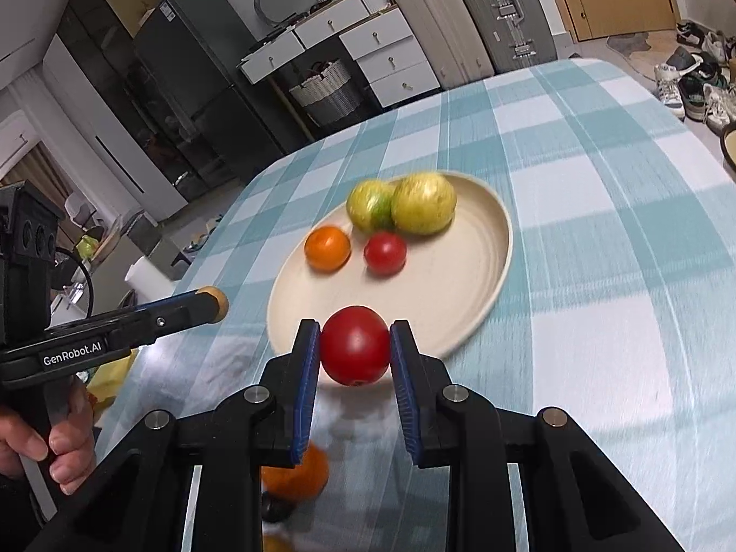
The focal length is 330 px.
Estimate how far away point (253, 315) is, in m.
0.320
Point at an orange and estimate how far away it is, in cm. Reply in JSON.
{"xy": [303, 472], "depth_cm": 14.3}
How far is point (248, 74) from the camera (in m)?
1.683
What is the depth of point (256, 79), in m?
1.685
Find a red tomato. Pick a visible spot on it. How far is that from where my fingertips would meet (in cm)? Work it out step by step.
Where the fingertips would meet: at (356, 342), depth ≈ 12.9 cm
Red tomato: at (355, 345), depth ≈ 11.5 cm
Forward = object depth - fingertip depth = 11.5 - 12.9 = -1.4 cm
Right of the fingertips ≈ 0.0 cm
Down from the fingertips ≈ -0.3 cm
Distance = √(forward² + right² + down²) = √((-1.4)² + 0.0² + (-0.3)²) = 1.4 cm
